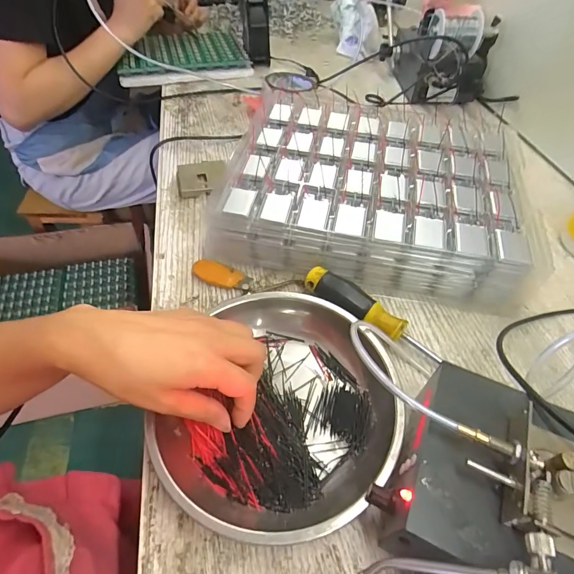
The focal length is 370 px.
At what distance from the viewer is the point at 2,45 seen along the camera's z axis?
0.54m

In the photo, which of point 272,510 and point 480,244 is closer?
point 272,510

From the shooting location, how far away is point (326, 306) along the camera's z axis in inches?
12.93

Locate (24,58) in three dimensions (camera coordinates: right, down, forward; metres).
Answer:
(-0.391, -0.340, 0.548)

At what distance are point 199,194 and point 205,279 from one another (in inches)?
5.70

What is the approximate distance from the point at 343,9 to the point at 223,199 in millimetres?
639

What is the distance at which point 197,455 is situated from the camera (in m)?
0.27

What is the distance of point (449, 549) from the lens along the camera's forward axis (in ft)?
0.61

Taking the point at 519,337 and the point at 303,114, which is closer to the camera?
the point at 519,337

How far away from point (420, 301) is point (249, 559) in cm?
26.4

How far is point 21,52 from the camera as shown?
1.788 feet

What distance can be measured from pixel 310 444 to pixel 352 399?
0.05 metres

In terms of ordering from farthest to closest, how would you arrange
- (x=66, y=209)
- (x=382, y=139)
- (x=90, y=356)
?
(x=66, y=209)
(x=382, y=139)
(x=90, y=356)

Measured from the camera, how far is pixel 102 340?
22.8 cm

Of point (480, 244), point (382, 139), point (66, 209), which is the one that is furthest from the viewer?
point (66, 209)

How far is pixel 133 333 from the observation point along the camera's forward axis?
23.7cm

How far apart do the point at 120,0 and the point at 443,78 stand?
0.53 metres

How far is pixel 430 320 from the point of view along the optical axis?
14.23 inches

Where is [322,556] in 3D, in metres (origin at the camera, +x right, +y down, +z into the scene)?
(0.024, 0.177, 0.241)

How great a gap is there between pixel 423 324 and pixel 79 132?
0.76 meters

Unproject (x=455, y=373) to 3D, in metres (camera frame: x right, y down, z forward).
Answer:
(0.116, 0.059, 0.253)

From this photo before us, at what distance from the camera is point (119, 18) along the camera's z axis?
62.1 centimetres

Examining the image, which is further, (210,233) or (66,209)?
(66,209)
